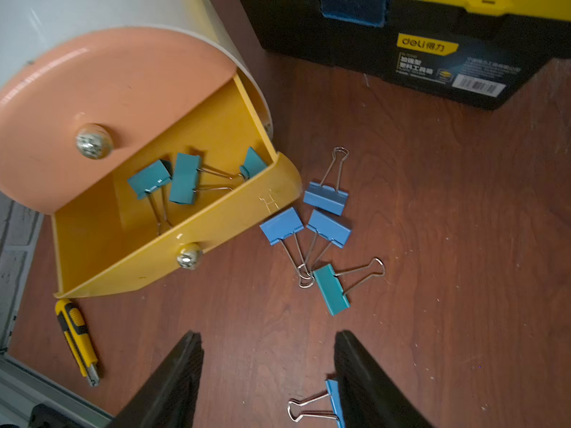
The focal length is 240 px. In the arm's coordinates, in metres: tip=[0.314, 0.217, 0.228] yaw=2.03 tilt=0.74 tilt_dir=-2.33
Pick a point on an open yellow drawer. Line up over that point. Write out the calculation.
Open yellow drawer: pixel (124, 270)
Going straight down, the gripper lands at: (324, 295)
Offset right in the image ~ -0.145 m
Offset up in the image ~ 0.026 m
Image right, in the arm's axes = (cos(yaw), sin(yaw)) = (cos(2.03), sin(2.03)) = (-0.443, 0.896)
Image up, in the arm's axes = (-sin(yaw), cos(yaw)) = (-0.896, -0.443)
Move = offset right * image right + offset up * image up = -0.145 * (-0.443, 0.896) + 0.026 * (-0.896, -0.443) = (0.041, -0.141) m
New position = tip + move = (0.314, 0.217) + (0.041, -0.141) = (0.355, 0.076) m
Distance to move = sqrt(0.041**2 + (-0.141)**2) = 0.147 m
Lined up to begin with (within 0.02 m)? 0.147 >= 0.02, so no
